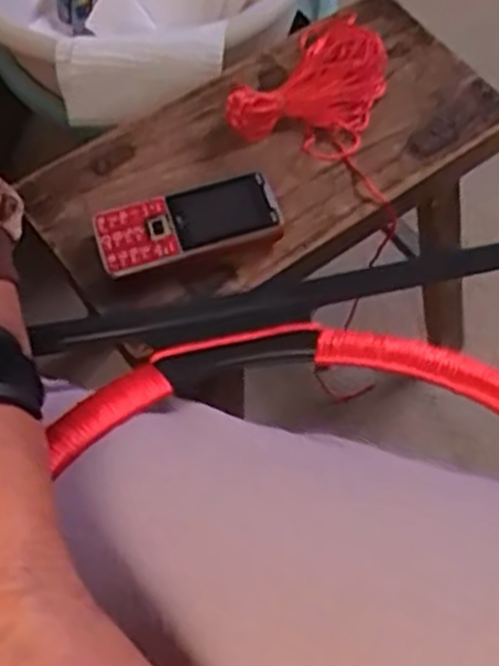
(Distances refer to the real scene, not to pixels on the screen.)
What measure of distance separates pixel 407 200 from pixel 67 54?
1.074 feet

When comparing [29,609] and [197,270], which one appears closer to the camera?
[29,609]

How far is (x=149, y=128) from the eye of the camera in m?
0.666

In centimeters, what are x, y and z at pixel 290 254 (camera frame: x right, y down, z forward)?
(3.1, -5.9, 61.7)

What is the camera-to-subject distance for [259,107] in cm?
63.9

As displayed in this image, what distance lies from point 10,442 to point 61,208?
0.367 m

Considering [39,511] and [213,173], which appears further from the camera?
[213,173]

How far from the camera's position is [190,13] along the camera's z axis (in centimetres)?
94.2

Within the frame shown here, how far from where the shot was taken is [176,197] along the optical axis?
23.77 inches

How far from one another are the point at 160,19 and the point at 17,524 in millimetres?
775

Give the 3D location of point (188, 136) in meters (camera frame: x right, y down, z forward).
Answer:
(-0.047, -0.156, 0.663)

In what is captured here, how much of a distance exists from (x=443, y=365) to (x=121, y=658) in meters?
0.188

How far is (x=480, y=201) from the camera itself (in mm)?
1667

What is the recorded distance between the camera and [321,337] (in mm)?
377

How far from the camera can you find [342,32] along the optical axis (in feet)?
2.217

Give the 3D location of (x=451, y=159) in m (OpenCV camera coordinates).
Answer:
(0.162, -0.139, 0.652)

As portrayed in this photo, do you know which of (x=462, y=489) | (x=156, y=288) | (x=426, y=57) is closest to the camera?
(x=462, y=489)

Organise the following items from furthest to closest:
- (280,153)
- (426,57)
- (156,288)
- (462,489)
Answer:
1. (426,57)
2. (280,153)
3. (156,288)
4. (462,489)

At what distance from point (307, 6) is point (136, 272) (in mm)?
606

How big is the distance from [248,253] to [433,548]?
13.42 inches

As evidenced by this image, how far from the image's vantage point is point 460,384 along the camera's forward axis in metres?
0.357

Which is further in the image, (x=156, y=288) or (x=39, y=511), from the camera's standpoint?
(x=156, y=288)

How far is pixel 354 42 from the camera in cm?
66.4
